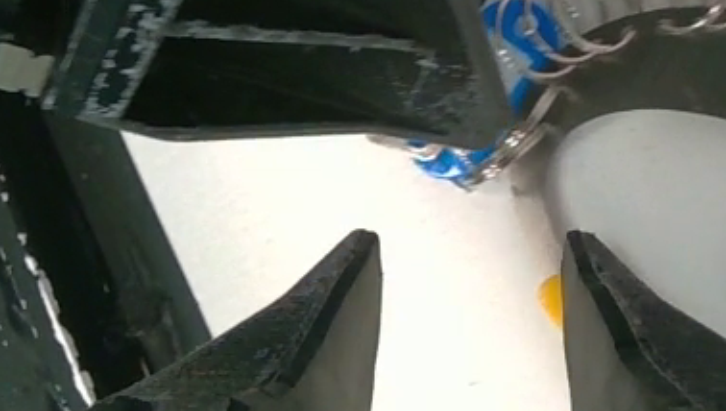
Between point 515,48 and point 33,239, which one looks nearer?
point 515,48

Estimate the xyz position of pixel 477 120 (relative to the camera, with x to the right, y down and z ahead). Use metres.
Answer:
(0.023, -0.017, 0.163)

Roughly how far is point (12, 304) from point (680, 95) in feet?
0.640

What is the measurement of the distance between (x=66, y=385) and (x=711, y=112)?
0.188m

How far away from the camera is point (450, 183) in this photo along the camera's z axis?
0.202m

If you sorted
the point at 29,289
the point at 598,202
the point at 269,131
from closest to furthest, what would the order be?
1. the point at 269,131
2. the point at 598,202
3. the point at 29,289

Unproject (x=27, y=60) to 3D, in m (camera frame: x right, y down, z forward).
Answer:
(-0.044, -0.020, 0.117)

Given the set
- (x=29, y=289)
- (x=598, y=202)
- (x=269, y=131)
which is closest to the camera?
(x=269, y=131)

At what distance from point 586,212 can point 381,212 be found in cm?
5.2

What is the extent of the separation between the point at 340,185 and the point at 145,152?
6.1 cm

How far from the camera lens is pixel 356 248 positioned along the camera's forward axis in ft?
0.436

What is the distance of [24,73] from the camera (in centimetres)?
11.9

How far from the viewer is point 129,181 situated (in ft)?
0.822

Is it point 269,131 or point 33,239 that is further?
point 33,239

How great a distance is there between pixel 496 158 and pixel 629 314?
0.100 metres

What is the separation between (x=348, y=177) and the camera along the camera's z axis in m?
0.214

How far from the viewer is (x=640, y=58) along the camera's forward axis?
18.3cm

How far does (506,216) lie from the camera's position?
0.646 feet

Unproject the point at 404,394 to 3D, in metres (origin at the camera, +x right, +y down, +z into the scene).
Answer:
(0.011, 0.047, 0.208)

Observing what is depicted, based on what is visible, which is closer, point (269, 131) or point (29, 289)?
point (269, 131)

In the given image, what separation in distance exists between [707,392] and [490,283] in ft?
0.402

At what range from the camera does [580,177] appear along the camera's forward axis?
189 mm

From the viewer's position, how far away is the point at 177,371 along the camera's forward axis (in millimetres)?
90
